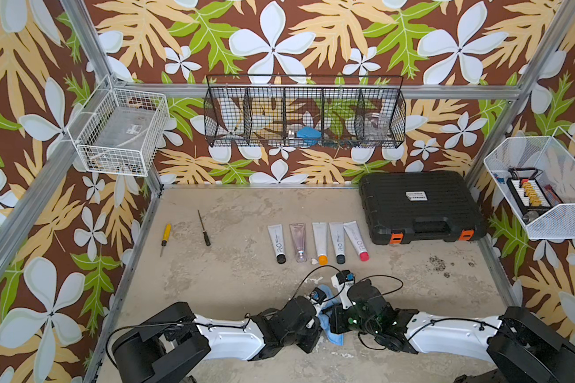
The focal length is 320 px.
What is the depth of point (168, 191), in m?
1.24
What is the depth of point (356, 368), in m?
0.83
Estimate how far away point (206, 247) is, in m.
1.06
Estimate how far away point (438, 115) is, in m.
1.03
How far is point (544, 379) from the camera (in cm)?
43.4
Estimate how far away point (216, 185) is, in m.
1.28
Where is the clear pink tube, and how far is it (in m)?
(298, 230), 1.106 m
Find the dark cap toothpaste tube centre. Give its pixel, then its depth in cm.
(337, 231), 108.0 cm
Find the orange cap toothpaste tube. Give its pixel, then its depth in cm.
(320, 228), 109.7 cm
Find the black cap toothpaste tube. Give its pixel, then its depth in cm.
(275, 231), 109.1 cm
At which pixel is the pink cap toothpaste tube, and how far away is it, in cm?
(351, 227), 110.9 cm
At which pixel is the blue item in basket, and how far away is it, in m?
(310, 136), 0.957 m
